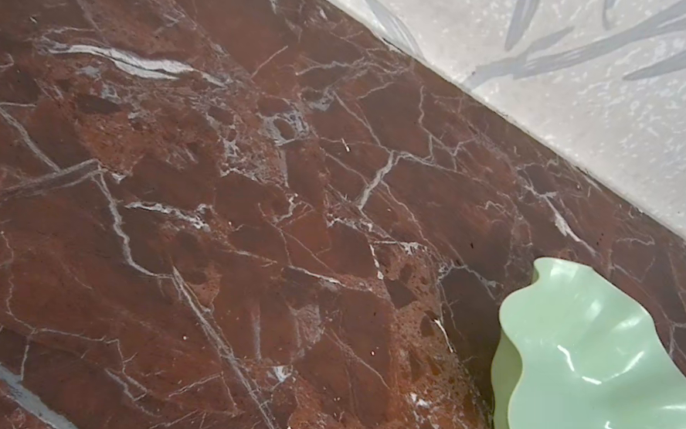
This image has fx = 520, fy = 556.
The spot at (612,353) closer than 34 centimetres to the lens? (yes/no) no
Nearer to camera: the spot at (238,233), or the spot at (361,43)? Tell me briefly. The spot at (238,233), I think.
Which is nearer to us in this shot, the spot at (94,174) or the spot at (391,401)? Tell me briefly. The spot at (94,174) is closer to the camera.
Tell me the distance from the camera to the spot at (154,302). Answer in centimeters. Tell me briefly. That's 29.8 centimetres.
Is the gap between the camera and the spot at (150,275) smaller than 59 centimetres? (yes/no) yes
Based on this photo, what's the distance between the spot at (238,233) and the spot at (150,275)? Answer in centimeters. Tell me briefly. Roughly 7.0 centimetres in a straight line.
How far is the spot at (612,353) to the spot at (361,43)? Answer in centimeters. Tell me briefly. That's roughly 35.3 centimetres.
